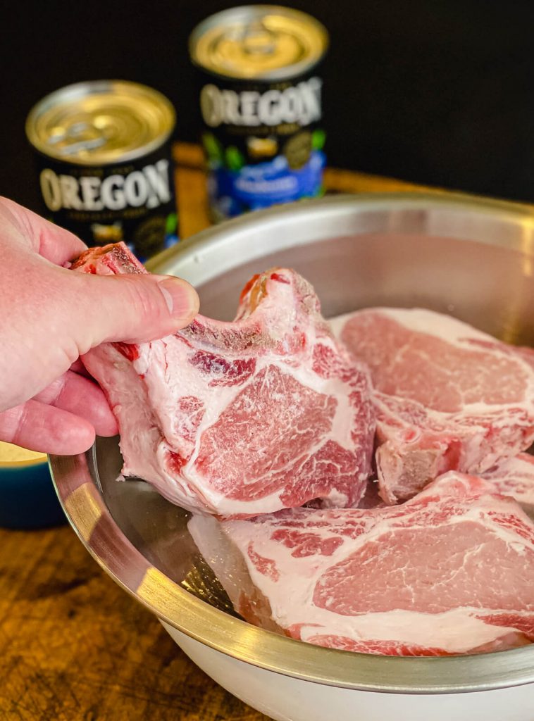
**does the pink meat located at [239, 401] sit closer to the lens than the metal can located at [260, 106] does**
yes

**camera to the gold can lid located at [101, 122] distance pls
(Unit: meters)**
0.656m from the camera.

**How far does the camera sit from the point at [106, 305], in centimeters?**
Roughly 46.0cm.

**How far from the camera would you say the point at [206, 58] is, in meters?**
It's about 0.657m away.

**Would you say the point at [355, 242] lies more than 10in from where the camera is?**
yes

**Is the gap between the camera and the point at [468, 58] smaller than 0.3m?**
no

